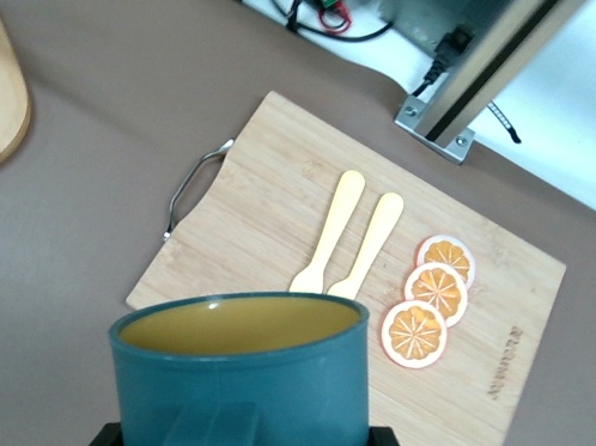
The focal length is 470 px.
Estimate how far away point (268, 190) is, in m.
0.407
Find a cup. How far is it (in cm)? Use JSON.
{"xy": [243, 385], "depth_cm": 11.1}
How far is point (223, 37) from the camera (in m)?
0.459
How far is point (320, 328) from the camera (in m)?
0.164
